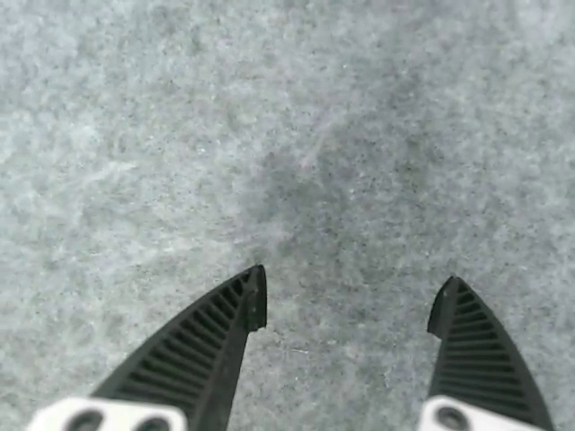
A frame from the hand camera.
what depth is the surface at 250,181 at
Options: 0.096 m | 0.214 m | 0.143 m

0.143 m

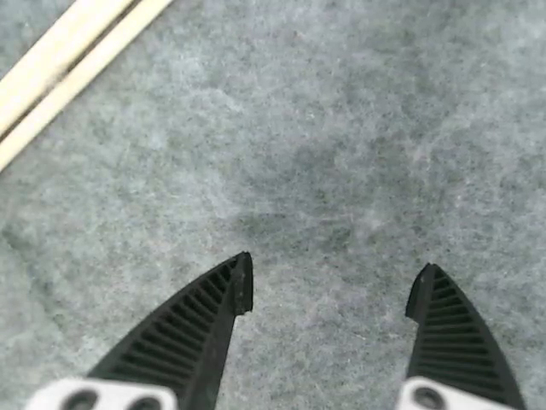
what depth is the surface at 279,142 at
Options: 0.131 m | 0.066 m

0.131 m

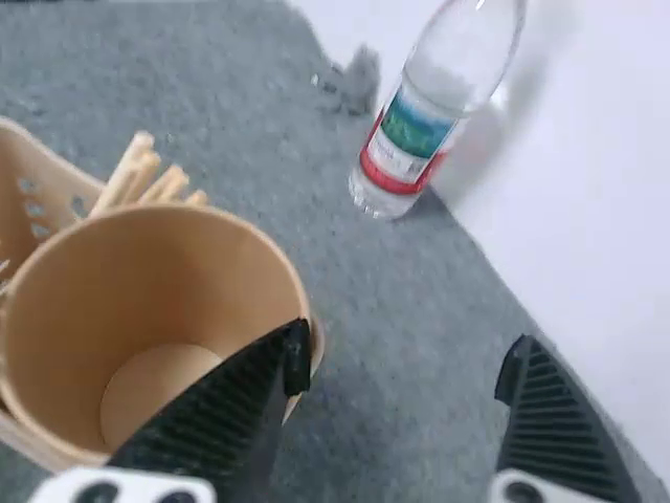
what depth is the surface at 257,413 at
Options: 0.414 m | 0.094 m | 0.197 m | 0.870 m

0.094 m

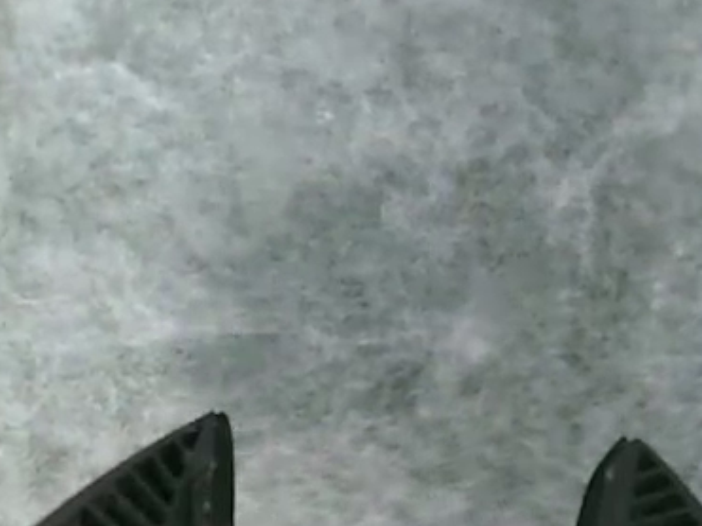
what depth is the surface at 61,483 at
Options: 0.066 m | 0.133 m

0.133 m

